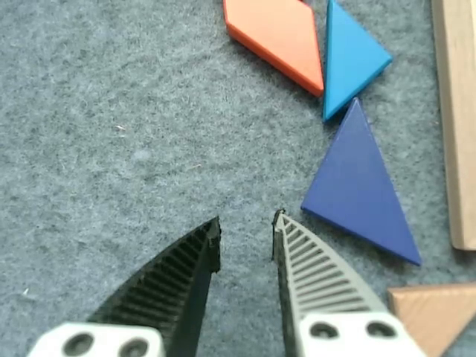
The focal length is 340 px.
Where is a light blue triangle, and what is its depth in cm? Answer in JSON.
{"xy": [351, 59], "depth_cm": 12.9}
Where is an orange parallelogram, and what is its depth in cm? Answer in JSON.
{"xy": [277, 33], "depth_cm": 13.3}
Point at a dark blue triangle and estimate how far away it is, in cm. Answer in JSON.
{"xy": [360, 189], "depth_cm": 12.4}
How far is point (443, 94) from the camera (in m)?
0.129
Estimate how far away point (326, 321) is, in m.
0.075
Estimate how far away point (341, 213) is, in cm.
12.4
